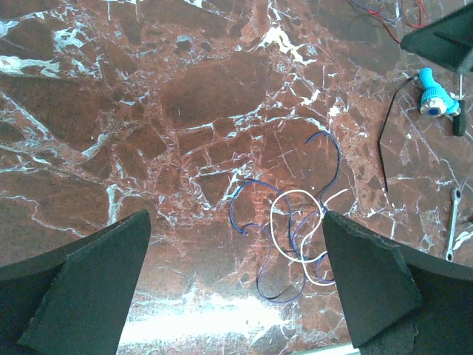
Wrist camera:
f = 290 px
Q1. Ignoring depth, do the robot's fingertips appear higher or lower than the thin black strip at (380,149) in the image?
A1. Lower

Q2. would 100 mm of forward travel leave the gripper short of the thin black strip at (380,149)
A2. Yes

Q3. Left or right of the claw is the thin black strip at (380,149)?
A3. Right

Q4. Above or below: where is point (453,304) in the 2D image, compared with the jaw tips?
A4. Below

